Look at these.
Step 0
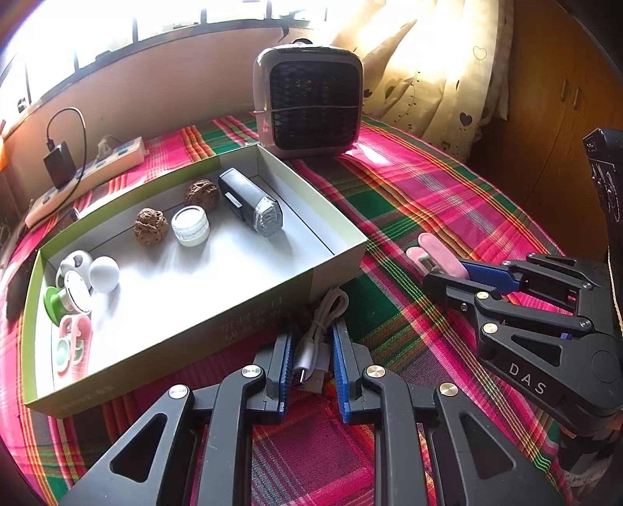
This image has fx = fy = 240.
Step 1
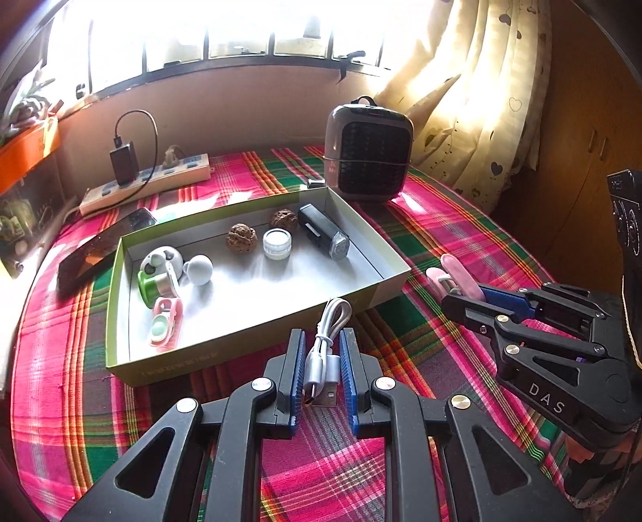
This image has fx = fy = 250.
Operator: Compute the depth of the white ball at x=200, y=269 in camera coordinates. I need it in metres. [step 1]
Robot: 0.190 m
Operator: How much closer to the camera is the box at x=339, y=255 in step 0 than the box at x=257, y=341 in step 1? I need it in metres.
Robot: 0.037 m
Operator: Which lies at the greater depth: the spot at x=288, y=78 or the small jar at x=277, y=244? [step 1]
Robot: The spot at x=288, y=78
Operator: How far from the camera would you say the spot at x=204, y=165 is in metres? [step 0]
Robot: 0.178 m
